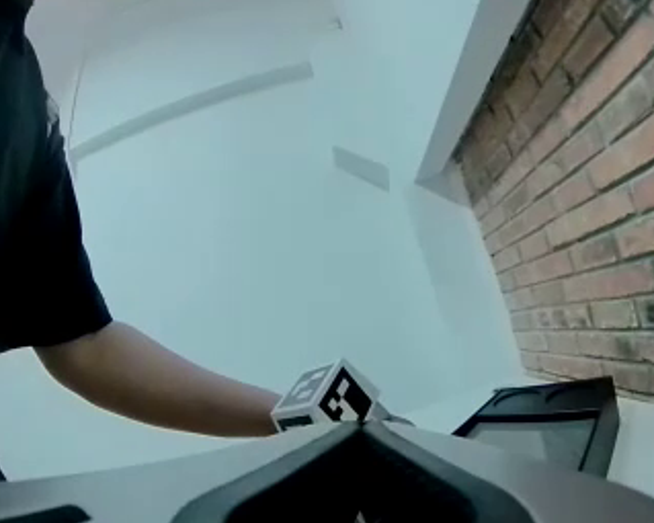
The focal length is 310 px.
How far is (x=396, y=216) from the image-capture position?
1093 millimetres

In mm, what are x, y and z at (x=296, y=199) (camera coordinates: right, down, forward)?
(-119, -233, 1171)

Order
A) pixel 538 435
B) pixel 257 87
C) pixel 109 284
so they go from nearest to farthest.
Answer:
1. pixel 538 435
2. pixel 109 284
3. pixel 257 87

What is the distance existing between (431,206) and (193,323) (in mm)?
942

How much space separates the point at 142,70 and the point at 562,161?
1875 mm

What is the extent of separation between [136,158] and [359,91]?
1.034 m

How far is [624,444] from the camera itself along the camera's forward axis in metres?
0.266

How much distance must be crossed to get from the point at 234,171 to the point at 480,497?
4.314 ft

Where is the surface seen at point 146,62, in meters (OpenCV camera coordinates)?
(-0.980, -1.049, 1.408)

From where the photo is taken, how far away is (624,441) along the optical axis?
271 millimetres

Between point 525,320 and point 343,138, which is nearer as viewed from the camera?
point 525,320

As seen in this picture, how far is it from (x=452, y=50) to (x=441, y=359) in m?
0.881

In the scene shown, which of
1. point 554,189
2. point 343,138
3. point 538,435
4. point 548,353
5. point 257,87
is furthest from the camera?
point 257,87

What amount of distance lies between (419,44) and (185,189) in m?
1.030

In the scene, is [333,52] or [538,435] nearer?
[538,435]

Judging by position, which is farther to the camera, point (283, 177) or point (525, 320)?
point (283, 177)

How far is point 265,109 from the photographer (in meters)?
1.288

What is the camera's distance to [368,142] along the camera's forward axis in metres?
1.043

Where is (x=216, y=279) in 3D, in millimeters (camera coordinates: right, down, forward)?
(-414, 66, 1139)

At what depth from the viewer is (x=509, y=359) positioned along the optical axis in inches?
31.66

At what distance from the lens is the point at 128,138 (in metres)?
1.348

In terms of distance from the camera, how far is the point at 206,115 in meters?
1.316

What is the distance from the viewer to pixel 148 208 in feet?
4.082
